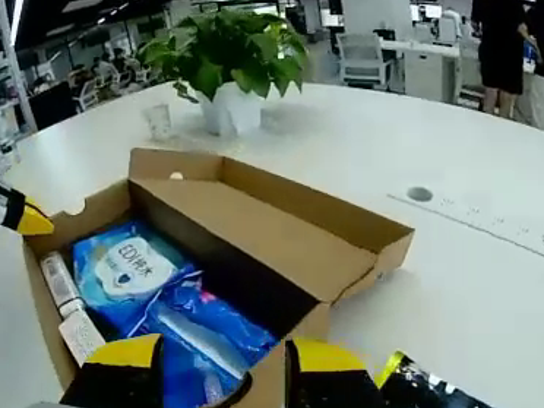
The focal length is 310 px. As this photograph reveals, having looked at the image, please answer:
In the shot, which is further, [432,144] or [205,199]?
[432,144]

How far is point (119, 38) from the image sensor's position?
4.851m

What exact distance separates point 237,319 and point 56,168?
73.8cm

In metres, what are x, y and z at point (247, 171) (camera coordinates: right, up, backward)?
(-0.033, 0.044, -0.425)

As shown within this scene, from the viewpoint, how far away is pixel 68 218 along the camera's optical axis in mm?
303

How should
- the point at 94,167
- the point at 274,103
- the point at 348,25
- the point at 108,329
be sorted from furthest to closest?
the point at 348,25, the point at 274,103, the point at 94,167, the point at 108,329

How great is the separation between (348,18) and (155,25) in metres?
3.659

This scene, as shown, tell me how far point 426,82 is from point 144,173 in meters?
2.971

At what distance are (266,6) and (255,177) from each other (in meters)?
6.048

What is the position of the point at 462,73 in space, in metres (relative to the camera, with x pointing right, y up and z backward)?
(1.881, 1.196, -2.370)

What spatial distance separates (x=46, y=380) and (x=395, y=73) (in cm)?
358.1

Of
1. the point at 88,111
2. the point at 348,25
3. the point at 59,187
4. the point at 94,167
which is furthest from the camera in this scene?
the point at 348,25

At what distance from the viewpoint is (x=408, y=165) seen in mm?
501

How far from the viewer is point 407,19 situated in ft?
14.397

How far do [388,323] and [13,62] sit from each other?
2261 mm

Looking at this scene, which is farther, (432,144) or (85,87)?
(85,87)

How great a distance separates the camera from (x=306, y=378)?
0.273 feet

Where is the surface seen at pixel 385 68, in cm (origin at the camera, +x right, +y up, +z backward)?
(121.4, 137.1, -283.3)

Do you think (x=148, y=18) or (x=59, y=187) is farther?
(x=148, y=18)

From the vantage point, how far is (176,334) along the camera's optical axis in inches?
8.04

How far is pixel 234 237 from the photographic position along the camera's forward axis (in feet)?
0.803

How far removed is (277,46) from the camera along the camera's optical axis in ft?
1.861

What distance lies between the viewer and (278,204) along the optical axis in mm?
392
